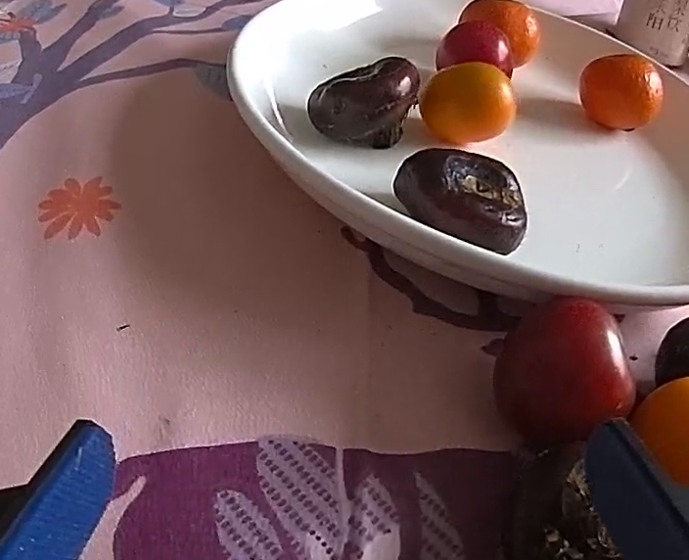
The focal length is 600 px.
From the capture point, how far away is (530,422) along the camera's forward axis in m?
0.15

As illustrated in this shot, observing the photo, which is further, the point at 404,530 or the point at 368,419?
the point at 368,419

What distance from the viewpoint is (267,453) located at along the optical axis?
15.1 cm

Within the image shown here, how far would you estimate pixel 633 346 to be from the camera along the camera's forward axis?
0.638 feet

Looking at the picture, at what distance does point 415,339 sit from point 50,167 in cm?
15.8

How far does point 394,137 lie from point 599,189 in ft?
0.31

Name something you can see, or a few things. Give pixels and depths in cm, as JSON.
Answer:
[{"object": "red fruit", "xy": [563, 368], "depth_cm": 14.4}, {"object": "red plum", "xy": [475, 47], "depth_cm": 26.3}, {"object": "white oval plate", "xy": [631, 216], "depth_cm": 23.8}]

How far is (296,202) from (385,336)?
0.07m

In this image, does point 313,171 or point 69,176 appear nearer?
point 313,171

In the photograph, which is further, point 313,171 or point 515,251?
point 515,251

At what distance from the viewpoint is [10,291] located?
0.571 ft

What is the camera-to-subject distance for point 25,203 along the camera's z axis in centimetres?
20.3

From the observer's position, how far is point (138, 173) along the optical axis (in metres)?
0.22

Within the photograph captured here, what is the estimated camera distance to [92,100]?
0.26 m

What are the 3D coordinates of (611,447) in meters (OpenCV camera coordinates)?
(0.048, 0.031, 0.098)

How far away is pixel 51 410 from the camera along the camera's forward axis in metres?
0.15

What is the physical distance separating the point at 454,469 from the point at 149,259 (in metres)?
0.12

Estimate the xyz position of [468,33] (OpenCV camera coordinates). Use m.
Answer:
(0.059, -0.116, 0.264)
